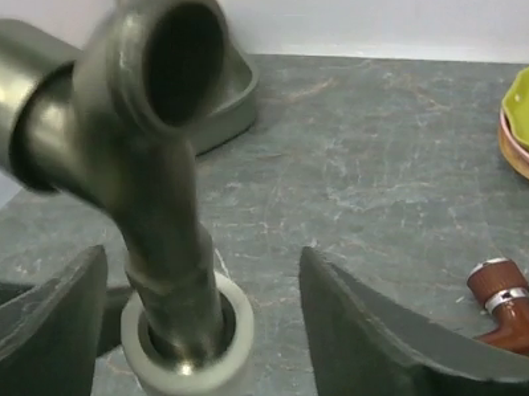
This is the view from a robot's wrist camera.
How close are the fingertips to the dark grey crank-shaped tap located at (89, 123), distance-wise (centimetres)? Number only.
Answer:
7.5
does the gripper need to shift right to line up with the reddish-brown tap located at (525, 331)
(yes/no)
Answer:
yes
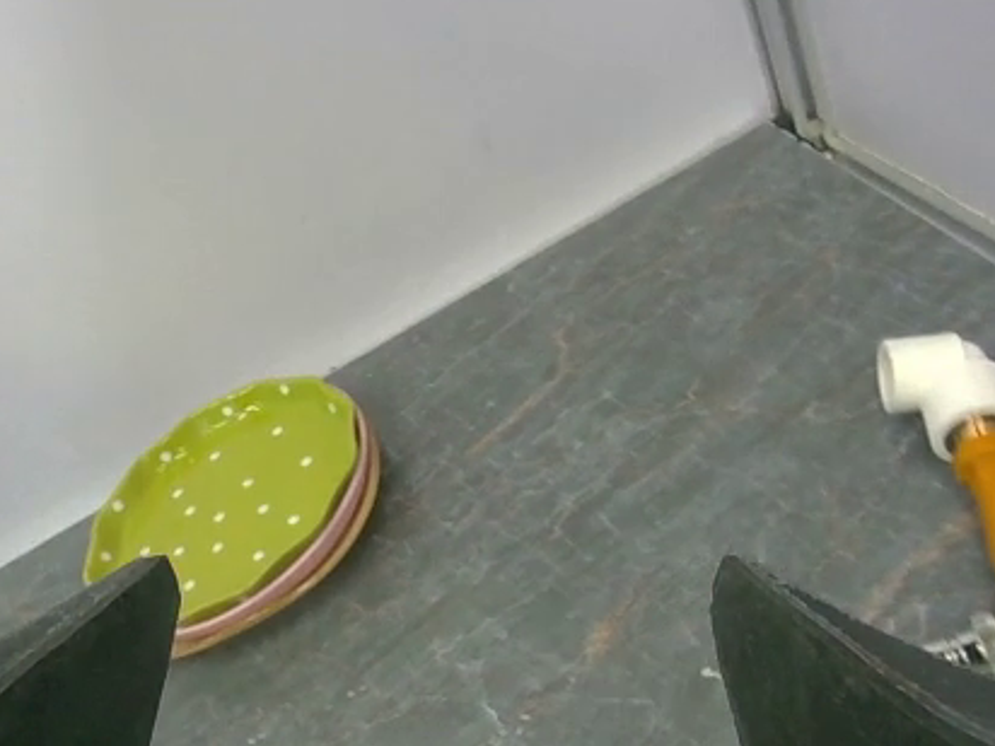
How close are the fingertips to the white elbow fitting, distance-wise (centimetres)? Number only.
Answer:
33.5
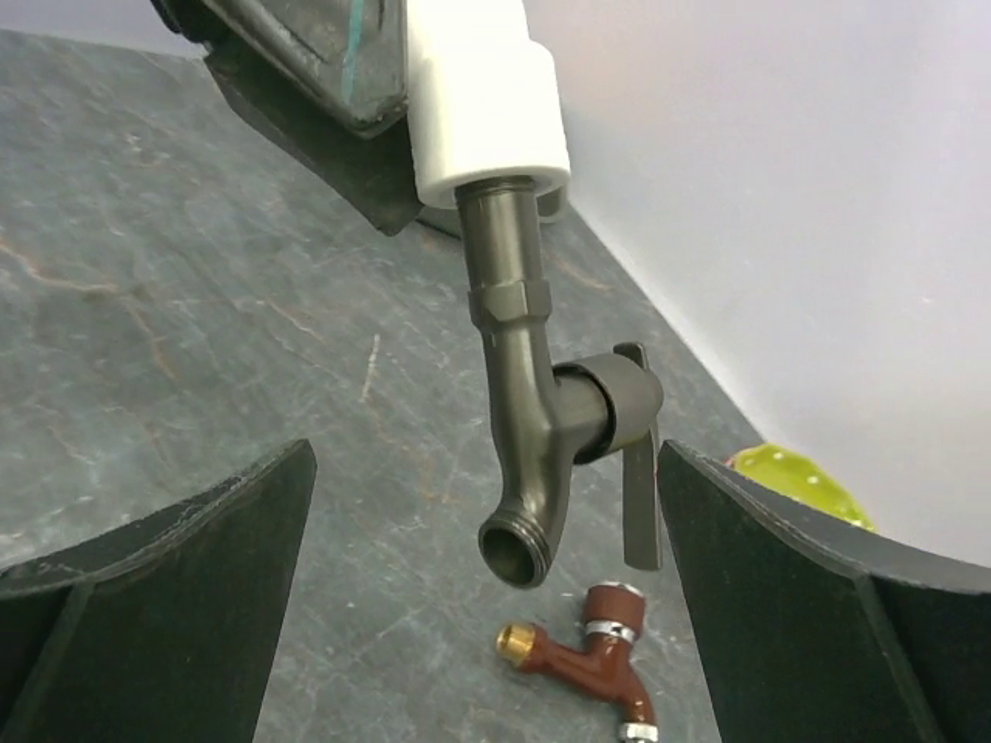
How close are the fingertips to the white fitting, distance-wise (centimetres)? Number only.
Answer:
7.9
